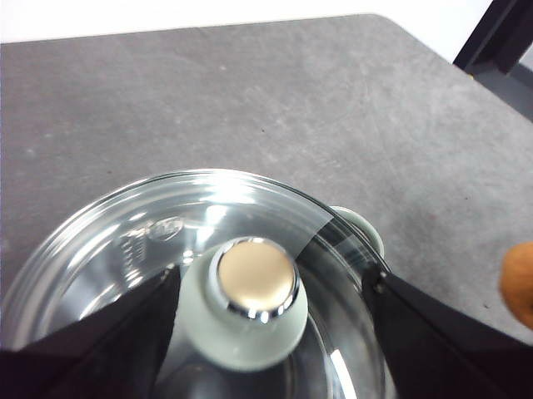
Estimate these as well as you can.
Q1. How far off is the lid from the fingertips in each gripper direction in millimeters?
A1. right: 0 millimeters, down: 42 millimeters and forward: 31 millimeters

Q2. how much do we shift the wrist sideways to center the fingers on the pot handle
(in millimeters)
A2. right: 69 millimeters

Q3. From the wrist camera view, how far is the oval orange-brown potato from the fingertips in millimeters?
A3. 183 millimeters

